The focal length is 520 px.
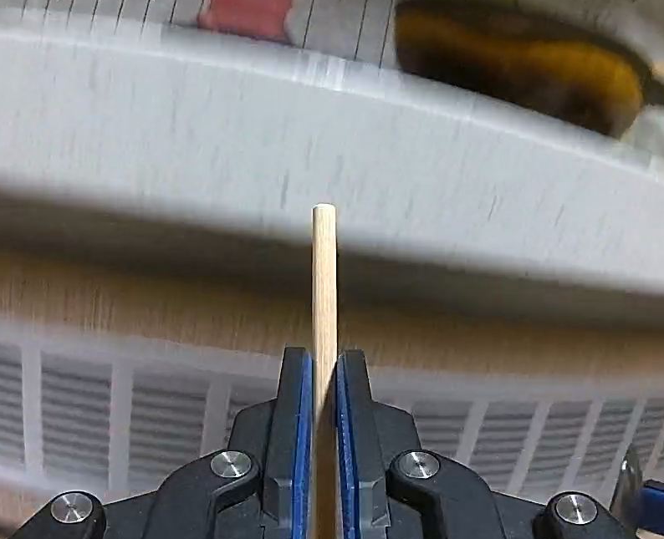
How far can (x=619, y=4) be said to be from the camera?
0.805 m

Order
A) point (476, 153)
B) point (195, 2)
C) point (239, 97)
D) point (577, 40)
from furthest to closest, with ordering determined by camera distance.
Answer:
1. point (195, 2)
2. point (577, 40)
3. point (476, 153)
4. point (239, 97)

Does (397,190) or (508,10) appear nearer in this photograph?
(397,190)

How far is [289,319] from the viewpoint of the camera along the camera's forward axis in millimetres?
192

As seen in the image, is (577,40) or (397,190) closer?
(397,190)

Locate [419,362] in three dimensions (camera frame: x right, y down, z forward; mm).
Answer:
(36, 38, 208)

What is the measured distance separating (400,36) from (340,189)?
1.320ft

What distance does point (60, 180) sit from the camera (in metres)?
0.141

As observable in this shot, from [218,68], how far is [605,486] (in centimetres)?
29.8

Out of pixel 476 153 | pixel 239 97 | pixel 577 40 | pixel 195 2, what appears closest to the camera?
pixel 239 97

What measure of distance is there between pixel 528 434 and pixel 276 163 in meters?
0.177

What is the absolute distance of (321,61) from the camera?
28.38 inches

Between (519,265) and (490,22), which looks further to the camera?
(490,22)

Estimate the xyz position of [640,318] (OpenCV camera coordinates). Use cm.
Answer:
(16.0, 2.9, 23.3)

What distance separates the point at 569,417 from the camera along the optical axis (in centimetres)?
23.5

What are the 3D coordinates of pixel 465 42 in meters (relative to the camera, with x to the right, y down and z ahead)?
(0.124, -0.206, 0.427)

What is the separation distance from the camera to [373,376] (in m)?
0.204

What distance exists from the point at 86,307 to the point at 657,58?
1.117 meters

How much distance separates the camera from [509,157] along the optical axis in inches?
6.75

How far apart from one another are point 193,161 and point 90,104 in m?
0.037

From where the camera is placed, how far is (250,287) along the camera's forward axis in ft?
0.609

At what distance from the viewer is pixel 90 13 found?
24.81 inches
